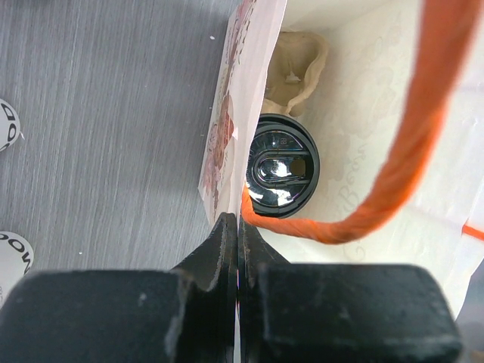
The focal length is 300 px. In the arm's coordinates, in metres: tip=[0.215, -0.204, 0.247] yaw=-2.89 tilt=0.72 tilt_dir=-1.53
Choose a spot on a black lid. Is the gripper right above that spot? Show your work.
Black lid: pixel (283, 169)
Going straight down, the gripper lands at: (204, 168)
Offset right in the image ≈ 0.053 m
Offset up in the image ≈ 0.013 m
Image right, in the arm's axes = (cos(yaw), sin(yaw)) = (cos(-2.89), sin(-2.89)) = (-0.969, -0.249)
Image up, in the arm's axes = (-sin(yaw), cos(yaw)) = (0.249, -0.969)
Move = offset right × image right + offset up × image up = 0.053 × (-0.969, -0.249) + 0.013 × (0.249, -0.969) = (-0.048, -0.026) m
Goal = tip + move = (0.215, -0.204) + (-0.048, -0.026) = (0.167, -0.230) m
Distance to move = √((-0.048)² + (-0.026)²) = 0.055 m
Lined up (within 0.02 m)? 0.055 ≥ 0.02, so no
